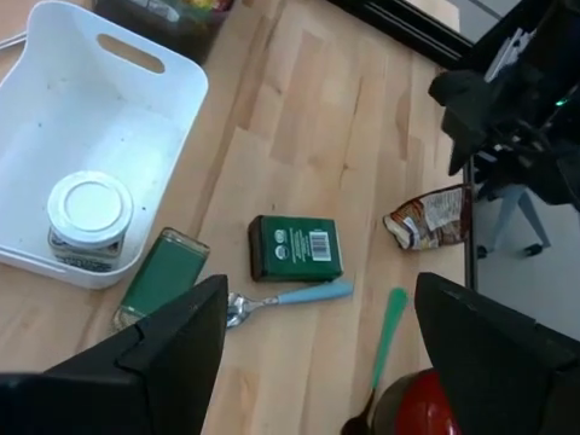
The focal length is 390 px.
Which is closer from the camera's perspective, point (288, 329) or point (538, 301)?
point (288, 329)

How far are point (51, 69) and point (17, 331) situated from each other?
0.22 meters

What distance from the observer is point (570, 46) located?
31.5cm

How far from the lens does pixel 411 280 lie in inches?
17.35

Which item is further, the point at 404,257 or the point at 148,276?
the point at 404,257

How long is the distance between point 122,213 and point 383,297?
11.29 inches

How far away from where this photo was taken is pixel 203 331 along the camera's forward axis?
0.272 feet

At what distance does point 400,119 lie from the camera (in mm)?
539

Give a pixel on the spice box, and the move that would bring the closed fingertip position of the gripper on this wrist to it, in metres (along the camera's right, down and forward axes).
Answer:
(295,247), offset (-0.005, 0.007, 0.252)

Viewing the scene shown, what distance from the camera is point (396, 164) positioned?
1.650ft

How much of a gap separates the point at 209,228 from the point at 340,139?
20.5cm

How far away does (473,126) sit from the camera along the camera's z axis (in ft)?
1.14

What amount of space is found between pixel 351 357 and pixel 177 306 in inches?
12.80

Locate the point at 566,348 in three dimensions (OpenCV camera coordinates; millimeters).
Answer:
(46, 22, 65)

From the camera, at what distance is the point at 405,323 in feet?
1.36

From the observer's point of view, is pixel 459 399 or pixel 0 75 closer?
pixel 459 399

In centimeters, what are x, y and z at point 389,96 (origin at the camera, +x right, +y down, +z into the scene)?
(13.9, -17.0, 54.9)

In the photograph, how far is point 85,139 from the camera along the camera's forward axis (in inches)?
13.60
